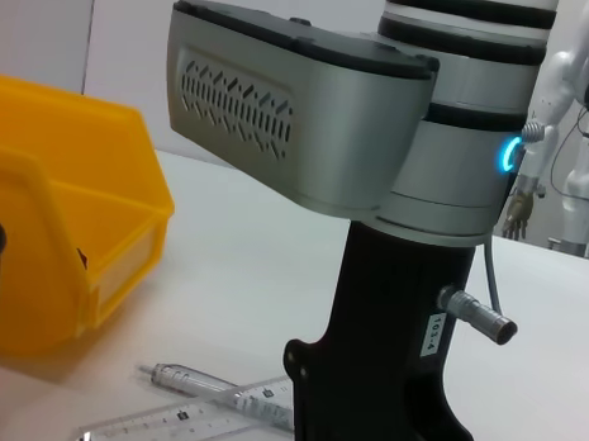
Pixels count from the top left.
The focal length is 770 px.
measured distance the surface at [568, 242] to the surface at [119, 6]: 134.2 centimeters.
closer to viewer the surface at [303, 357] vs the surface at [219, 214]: The surface at [303, 357].
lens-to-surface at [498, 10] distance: 22.7 centimeters.
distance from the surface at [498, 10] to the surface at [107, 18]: 64.9 centimeters.
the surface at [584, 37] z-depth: 202.5 centimeters.
